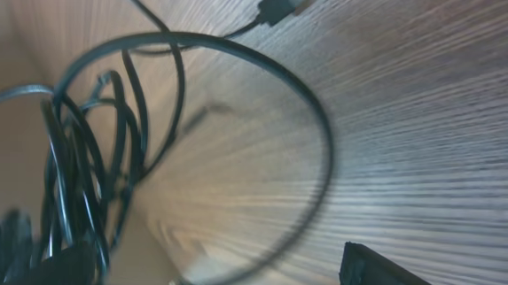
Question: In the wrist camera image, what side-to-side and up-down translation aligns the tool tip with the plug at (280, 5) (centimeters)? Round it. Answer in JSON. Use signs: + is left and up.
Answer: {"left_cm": -3, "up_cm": 8}

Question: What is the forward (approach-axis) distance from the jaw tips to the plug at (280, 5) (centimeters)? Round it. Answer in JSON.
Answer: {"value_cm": 11}

